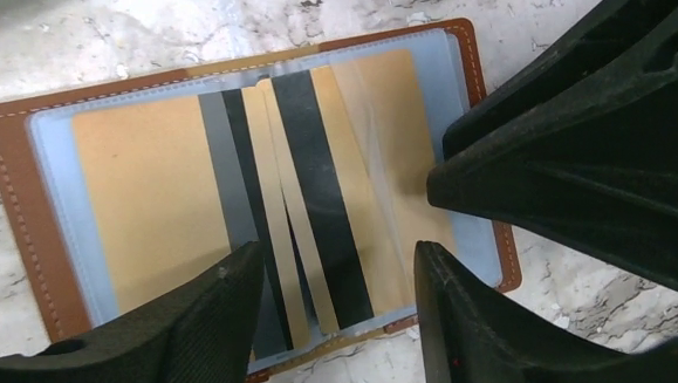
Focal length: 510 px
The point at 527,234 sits 20 centimetres from the camera.
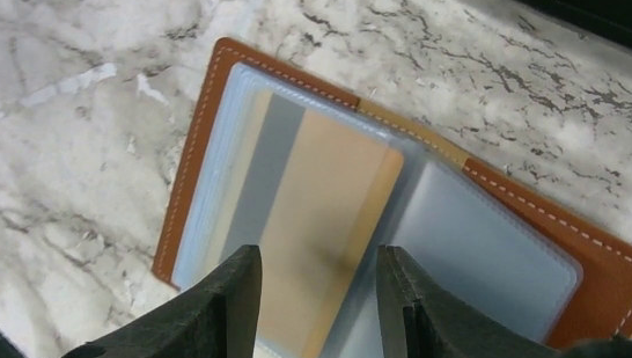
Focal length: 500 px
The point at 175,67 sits 20 centimetres from the camera.
